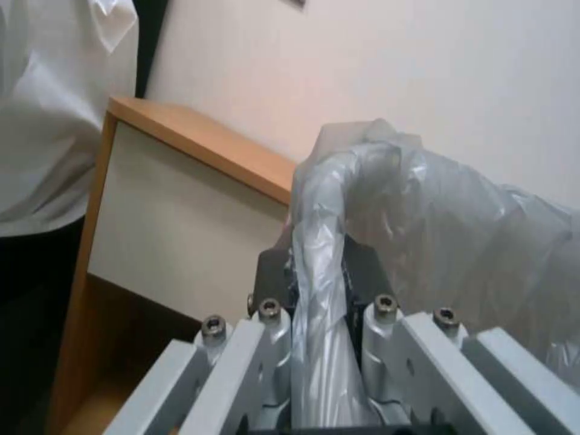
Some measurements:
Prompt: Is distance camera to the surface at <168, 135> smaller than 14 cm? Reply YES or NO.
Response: NO.

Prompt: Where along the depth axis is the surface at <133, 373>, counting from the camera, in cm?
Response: Roughly 56.8 cm.

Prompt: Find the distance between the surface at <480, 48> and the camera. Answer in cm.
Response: Roughly 57.4 cm.

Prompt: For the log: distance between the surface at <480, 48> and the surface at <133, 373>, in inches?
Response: Roughly 32.7 in.

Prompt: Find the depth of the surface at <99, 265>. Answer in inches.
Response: Roughly 14.4 in.

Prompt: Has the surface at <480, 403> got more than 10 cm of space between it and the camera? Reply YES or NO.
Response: NO.

